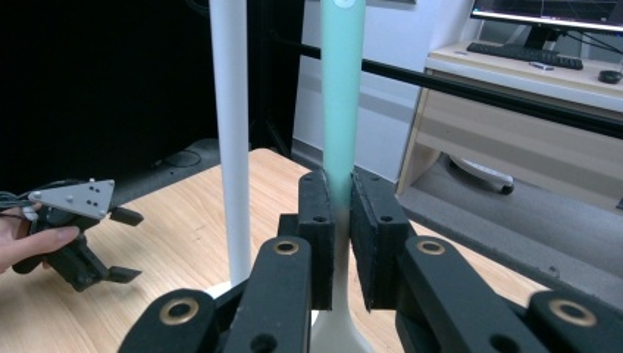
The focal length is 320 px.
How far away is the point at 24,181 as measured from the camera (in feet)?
4.376

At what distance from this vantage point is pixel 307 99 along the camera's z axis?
6.337 feet

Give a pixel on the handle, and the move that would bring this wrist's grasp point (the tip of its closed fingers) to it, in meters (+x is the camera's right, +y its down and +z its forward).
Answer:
[341,94], offset (-0.001, -0.029, -0.026)

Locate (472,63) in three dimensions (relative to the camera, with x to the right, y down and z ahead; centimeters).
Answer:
(66.3, -46.1, 130.5)

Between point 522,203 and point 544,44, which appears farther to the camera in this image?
point 522,203

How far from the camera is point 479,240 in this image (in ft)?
5.266

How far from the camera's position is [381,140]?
1757 millimetres

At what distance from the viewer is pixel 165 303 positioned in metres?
0.056

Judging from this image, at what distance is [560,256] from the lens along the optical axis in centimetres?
154.9

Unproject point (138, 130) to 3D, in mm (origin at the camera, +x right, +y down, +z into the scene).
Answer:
(-884, -236, 1633)

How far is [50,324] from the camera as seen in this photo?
377 millimetres

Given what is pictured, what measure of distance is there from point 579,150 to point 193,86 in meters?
1.825

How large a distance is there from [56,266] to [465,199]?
1965 mm

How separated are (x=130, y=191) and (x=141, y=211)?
51.18 inches

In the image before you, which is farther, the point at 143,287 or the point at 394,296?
the point at 143,287

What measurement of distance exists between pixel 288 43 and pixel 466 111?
2.850 feet

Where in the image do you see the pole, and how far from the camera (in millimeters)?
[231, 133], 203 millimeters

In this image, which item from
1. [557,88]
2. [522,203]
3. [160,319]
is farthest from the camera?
[522,203]

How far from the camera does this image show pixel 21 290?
0.413m
